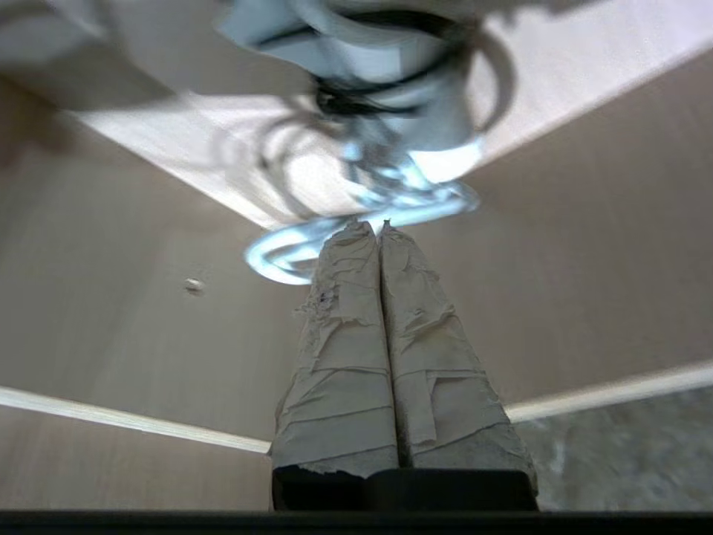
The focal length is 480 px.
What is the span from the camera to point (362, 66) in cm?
14.4

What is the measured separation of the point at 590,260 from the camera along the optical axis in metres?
0.199

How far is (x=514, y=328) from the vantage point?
0.687 feet

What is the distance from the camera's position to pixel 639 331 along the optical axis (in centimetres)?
17.7

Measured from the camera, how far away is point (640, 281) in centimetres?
18.3

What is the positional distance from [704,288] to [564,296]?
0.047 m

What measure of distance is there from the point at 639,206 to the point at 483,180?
0.256 ft

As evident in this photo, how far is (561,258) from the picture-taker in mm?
207

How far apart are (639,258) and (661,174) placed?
0.036m

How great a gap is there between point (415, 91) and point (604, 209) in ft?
0.340

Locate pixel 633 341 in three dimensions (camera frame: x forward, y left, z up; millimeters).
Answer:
(177, -101, -27)

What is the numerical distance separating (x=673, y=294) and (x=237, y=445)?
0.623ft

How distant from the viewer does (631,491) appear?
264mm

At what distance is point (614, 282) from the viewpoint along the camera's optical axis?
0.189 metres

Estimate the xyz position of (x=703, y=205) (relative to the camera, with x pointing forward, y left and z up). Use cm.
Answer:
(17.9, -12.7, 2.3)

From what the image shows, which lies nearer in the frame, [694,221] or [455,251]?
[694,221]

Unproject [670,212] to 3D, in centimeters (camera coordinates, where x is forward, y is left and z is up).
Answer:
(18.5, -11.9, 2.1)

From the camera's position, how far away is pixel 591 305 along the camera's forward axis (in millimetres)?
192

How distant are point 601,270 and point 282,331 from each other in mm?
159
